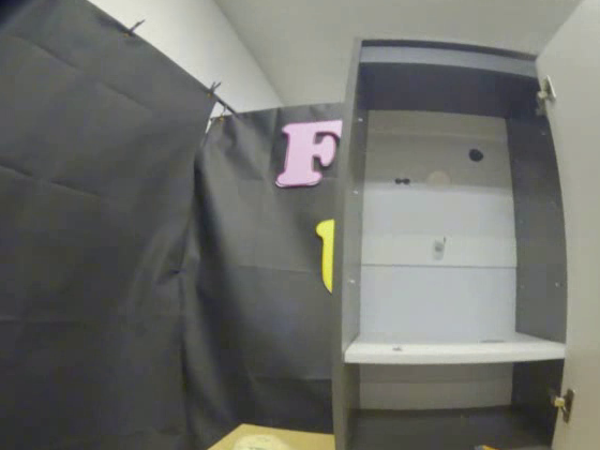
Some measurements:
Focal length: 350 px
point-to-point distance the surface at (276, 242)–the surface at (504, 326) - 0.797 metres
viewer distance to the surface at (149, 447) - 0.814 metres
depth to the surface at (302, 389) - 0.986 metres
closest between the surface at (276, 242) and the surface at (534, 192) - the surface at (534, 192)
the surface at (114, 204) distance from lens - 0.985 metres
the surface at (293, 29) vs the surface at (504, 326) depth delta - 1.632 metres
